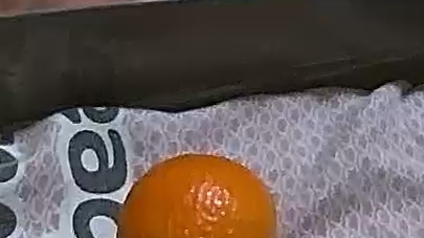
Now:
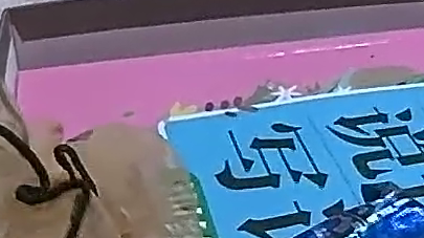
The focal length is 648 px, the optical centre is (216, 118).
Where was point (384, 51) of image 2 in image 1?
out of view
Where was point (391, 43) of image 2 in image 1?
out of view
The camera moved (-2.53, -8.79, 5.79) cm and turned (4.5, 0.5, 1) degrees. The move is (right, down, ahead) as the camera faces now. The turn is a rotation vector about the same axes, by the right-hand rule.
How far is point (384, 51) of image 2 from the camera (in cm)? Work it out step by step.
Same point in image 1: out of view, so can't triangulate
Depth ≈ 30.0 cm
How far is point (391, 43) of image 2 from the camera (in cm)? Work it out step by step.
Same point in image 1: out of view, so can't triangulate
Depth ≈ 30.8 cm
